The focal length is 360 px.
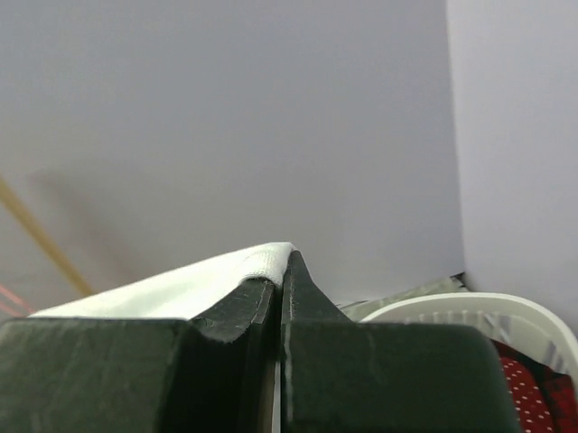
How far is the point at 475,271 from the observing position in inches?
29.82

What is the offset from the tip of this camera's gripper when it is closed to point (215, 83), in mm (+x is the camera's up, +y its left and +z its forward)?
(227, 122, 410)

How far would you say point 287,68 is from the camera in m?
0.56

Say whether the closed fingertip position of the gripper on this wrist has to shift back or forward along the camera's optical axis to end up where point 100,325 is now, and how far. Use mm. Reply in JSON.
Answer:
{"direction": "back", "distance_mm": 115}

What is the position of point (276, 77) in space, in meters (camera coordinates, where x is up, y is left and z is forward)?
(0.220, 0.031, 0.565)

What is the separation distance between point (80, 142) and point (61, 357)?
2.170 feet

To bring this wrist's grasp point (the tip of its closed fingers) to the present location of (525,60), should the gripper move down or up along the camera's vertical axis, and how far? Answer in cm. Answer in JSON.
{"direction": "up", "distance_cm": 20.6}

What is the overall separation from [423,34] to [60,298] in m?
0.83

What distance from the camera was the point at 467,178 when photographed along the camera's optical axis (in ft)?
2.16

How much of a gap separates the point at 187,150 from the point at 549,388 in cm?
62.1

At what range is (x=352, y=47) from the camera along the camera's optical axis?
1.820 ft

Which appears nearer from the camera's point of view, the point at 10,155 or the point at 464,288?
the point at 10,155

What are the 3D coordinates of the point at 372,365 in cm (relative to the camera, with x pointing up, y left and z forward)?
(-1.3, -0.7, 3.1)

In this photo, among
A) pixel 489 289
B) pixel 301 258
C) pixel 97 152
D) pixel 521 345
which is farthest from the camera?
pixel 489 289

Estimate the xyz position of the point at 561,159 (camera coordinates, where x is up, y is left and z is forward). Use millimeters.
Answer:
(68, -322, 426)

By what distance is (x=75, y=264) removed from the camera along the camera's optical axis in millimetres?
699

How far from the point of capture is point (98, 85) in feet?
1.79

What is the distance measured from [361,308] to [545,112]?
1.753ft

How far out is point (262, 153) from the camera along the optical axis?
0.63 metres

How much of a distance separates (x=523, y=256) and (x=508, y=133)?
0.680 feet

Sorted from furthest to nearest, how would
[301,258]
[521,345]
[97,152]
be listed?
[97,152] > [521,345] > [301,258]

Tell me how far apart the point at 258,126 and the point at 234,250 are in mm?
260

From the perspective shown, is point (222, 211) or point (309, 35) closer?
point (309, 35)

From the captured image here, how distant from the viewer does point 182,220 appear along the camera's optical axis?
2.220 ft

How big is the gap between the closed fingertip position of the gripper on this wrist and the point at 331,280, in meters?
0.65

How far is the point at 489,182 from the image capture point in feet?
1.95

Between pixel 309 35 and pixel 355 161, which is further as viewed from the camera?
pixel 355 161
